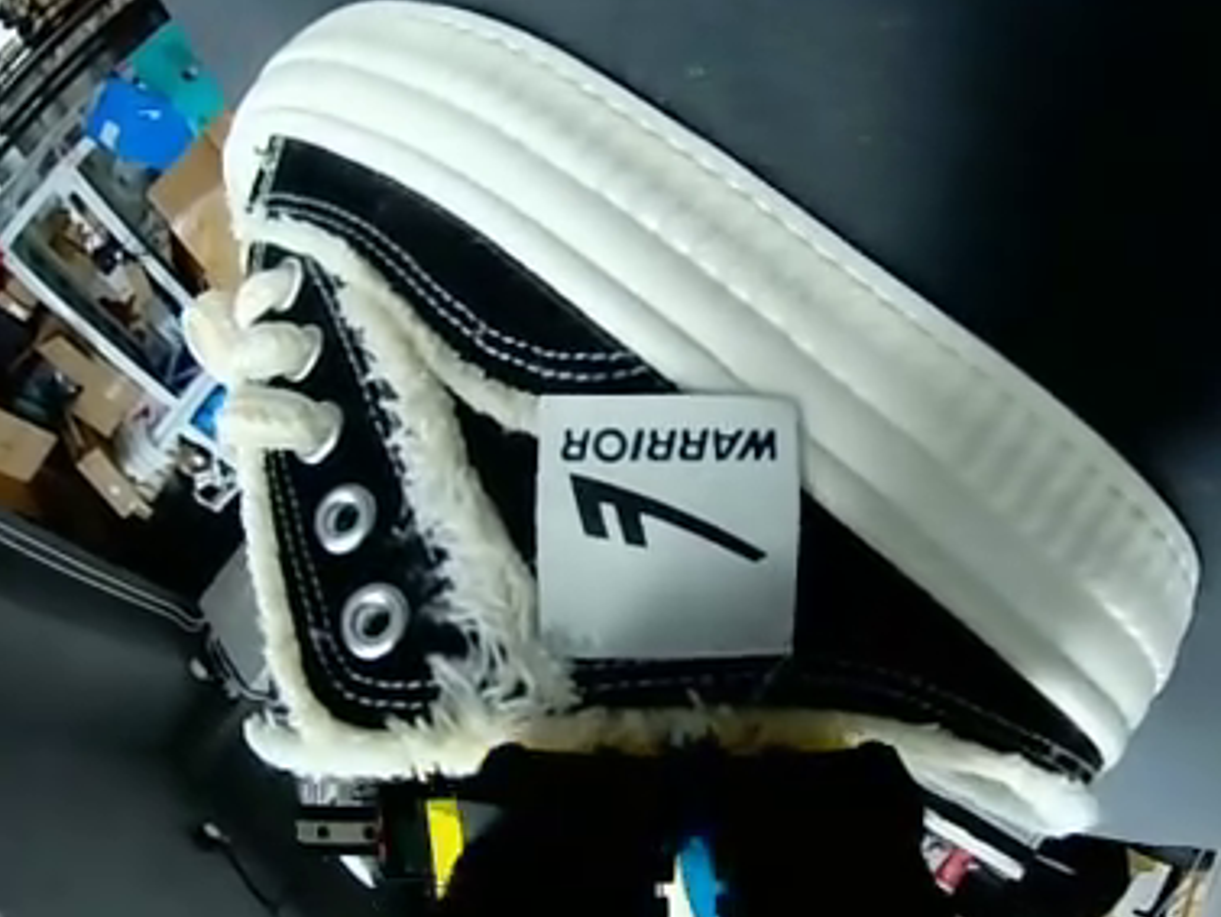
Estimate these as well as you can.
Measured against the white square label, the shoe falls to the left in the image.
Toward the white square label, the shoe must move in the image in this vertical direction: down.
